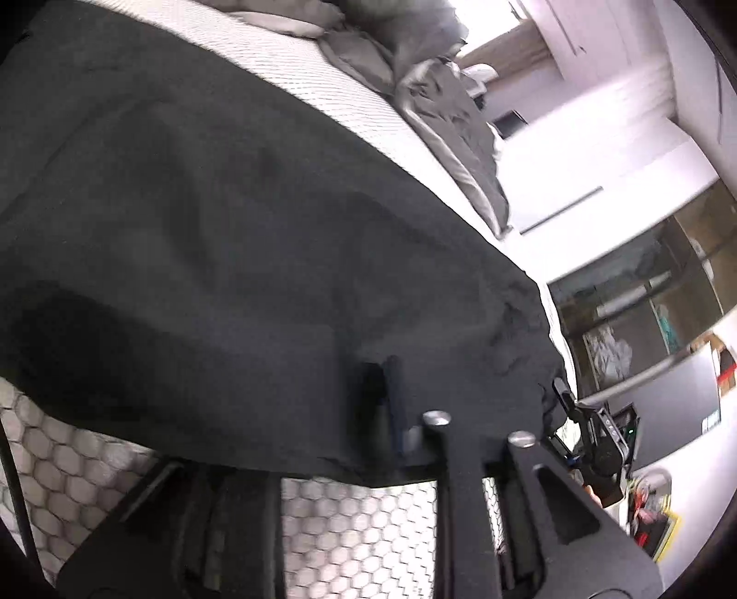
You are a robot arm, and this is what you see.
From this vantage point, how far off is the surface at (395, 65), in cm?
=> 49.9 cm.
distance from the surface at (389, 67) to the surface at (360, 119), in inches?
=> 11.1 in.
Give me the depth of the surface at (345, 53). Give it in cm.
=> 44.2 cm.
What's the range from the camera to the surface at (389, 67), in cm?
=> 50.1 cm.
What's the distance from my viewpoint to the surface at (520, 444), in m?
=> 0.068 m.
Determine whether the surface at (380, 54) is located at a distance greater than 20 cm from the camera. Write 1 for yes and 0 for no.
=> 1
